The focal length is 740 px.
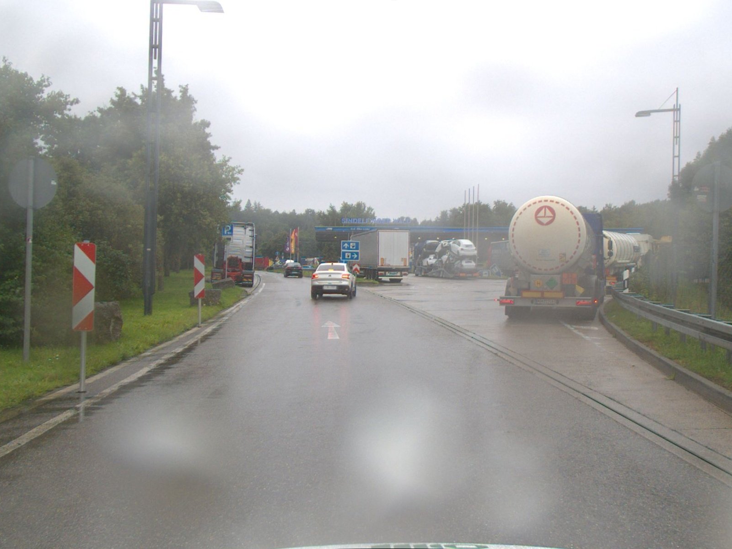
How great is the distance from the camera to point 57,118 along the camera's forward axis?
45.1ft

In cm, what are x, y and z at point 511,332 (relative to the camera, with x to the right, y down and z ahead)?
(329, 125, 1662)

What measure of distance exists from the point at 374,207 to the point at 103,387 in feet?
161

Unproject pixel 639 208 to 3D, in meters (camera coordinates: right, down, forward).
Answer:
(6.77, -1.55, 18.03)

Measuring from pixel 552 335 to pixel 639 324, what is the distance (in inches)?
78.0

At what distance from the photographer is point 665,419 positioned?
7327mm

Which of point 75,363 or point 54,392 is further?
point 75,363

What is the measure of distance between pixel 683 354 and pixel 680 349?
436 mm

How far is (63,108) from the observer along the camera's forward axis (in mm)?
13504

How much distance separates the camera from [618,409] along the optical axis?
312 inches

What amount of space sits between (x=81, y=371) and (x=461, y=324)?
445 inches

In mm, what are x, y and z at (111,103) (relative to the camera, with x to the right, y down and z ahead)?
(-13892, -8943, 40864)

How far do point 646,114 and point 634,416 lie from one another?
29.9 m

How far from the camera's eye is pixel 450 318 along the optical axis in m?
21.0

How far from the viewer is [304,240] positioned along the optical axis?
59.7 metres

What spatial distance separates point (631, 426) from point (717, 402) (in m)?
1.83

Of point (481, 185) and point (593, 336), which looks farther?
point (481, 185)

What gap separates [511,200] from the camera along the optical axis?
1990 cm

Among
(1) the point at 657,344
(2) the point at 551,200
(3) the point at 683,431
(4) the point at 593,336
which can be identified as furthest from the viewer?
(2) the point at 551,200

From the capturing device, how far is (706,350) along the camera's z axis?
10682 mm

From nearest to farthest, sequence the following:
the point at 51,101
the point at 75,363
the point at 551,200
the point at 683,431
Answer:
the point at 683,431
the point at 75,363
the point at 51,101
the point at 551,200

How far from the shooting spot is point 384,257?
5705 cm

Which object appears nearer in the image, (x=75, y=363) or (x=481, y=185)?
(x=75, y=363)
